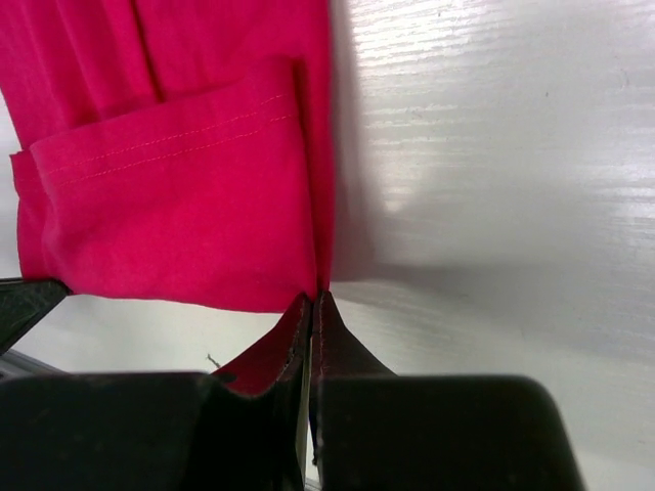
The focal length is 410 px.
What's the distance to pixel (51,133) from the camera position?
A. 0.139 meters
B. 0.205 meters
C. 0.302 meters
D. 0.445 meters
B
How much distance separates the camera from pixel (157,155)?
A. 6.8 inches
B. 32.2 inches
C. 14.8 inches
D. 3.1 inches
A
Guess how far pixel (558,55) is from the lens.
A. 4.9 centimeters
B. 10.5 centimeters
B
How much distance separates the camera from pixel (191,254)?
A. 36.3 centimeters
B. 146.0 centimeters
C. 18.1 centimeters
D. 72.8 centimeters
C
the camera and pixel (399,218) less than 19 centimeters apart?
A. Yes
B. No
A
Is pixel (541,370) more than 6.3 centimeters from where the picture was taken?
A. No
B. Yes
B
